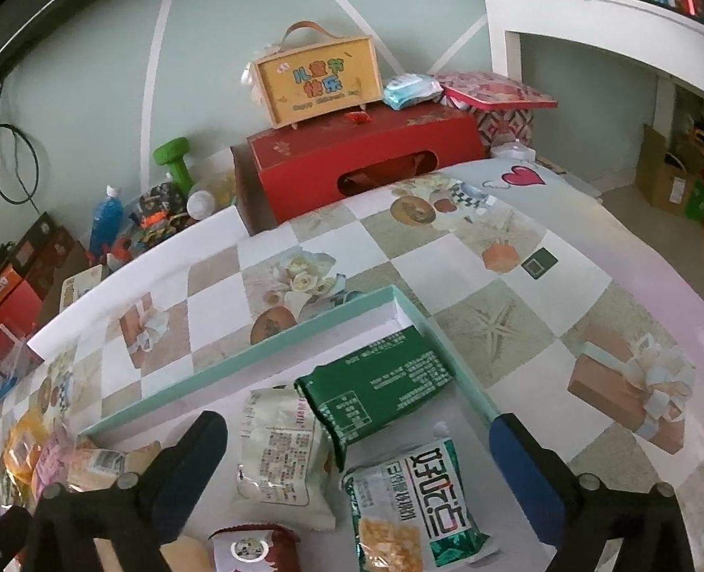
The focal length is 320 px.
line length the spot at pixel column 336, row 297 to the teal-rimmed tray located at column 258, row 354	7.8 cm
relative depth the spot at pixel column 132, row 270 wrt the spot at pixel column 248, row 396	12.2 cm
depth to the teal-rimmed tray located at column 258, row 354	19.4 cm
the spot at pixel column 486, row 264 distance from lens	22.9 cm
lens-to-spot at pixel column 219, row 64 distance	43.4 cm
